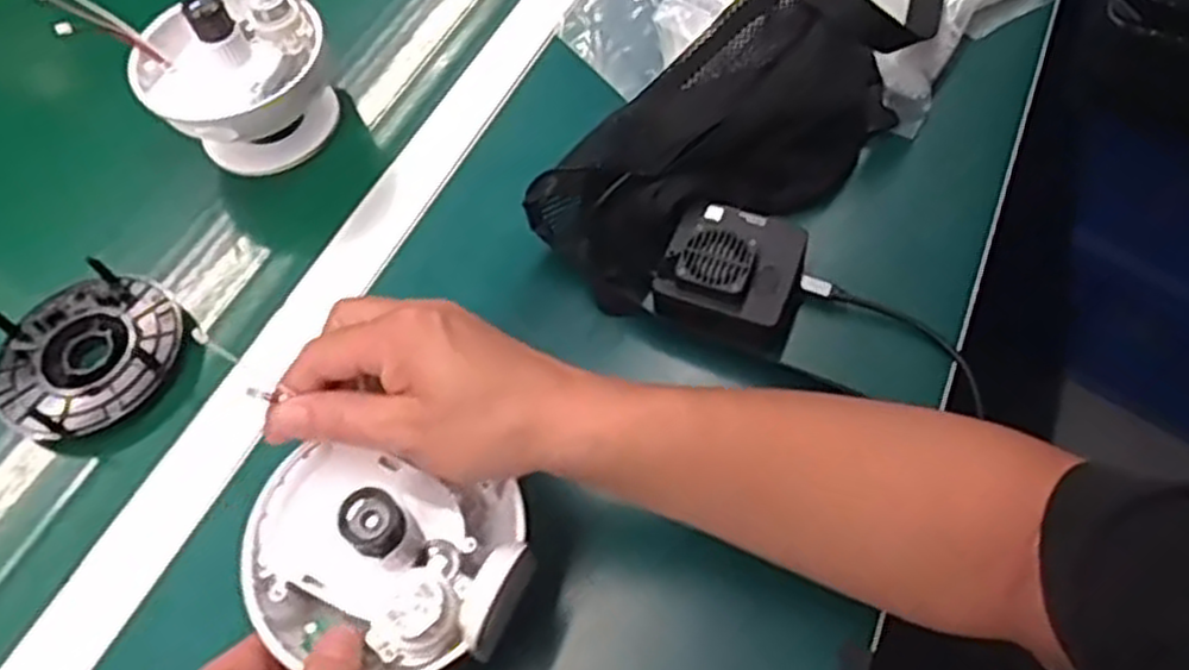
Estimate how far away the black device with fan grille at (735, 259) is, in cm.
53.5
